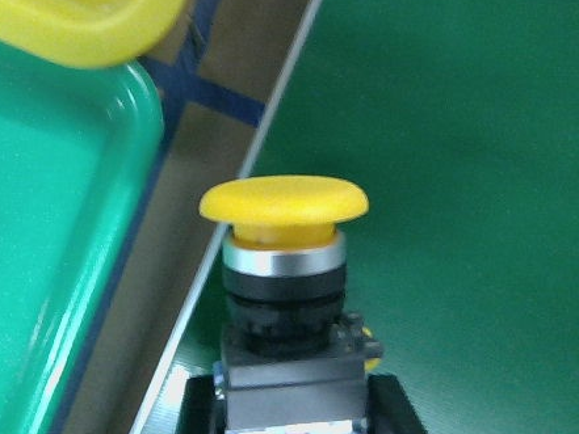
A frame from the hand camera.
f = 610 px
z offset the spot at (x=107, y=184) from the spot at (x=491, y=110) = 3.6 cm
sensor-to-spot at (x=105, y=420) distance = 25.1 cm
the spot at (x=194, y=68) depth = 23.5 cm
